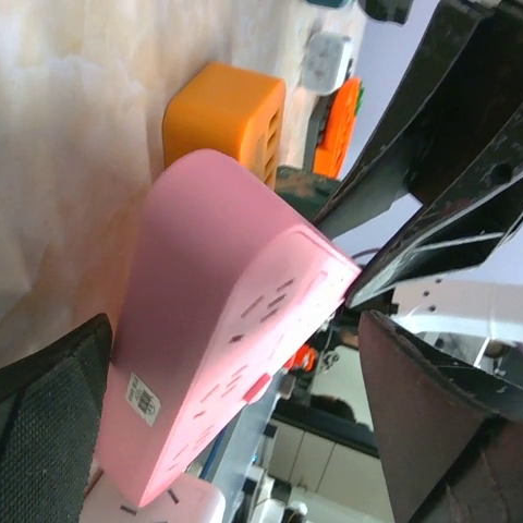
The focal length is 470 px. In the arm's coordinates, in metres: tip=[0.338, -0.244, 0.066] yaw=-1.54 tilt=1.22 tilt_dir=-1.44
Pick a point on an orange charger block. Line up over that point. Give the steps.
Orange charger block: pixel (223, 114)
Going straight down, the gripper lands at: (101, 281)
Gap right in the picture ~ 0.049 m
Gap up in the picture ~ 0.043 m
Picture right, in the arm's axes = (cos(yaw), sin(yaw)) = (cos(-1.54), sin(-1.54)) = (0.031, -1.000)
Picture up, in the arm's axes = (-sin(yaw), cos(yaw)) = (1.000, 0.031)
Move = gap right * picture right + gap up * picture up = 0.049 * (0.031, -1.000) + 0.043 * (1.000, 0.031) = (0.045, -0.048) m
Target = tip + move = (0.338, -0.244) + (0.045, -0.048) = (0.383, -0.292) m
Length of the move = sqrt(0.045**2 + (-0.048)**2) = 0.066 m
Lined up already (within 0.02 m)? 0.066 >= 0.02, so no
